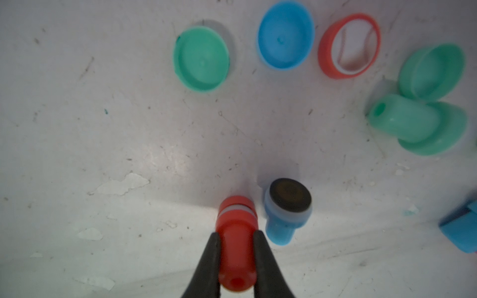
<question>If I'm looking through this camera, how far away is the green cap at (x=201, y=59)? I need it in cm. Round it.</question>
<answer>8 cm</answer>
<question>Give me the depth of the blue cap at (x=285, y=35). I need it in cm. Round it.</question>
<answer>8 cm</answer>
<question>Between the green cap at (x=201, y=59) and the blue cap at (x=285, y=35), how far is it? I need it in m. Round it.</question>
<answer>0.04 m</answer>
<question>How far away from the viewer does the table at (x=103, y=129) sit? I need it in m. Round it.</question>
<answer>0.09 m</answer>
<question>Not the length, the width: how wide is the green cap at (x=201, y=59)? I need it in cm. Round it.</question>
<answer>3 cm</answer>
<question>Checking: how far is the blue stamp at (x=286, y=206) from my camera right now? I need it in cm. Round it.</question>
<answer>9 cm</answer>
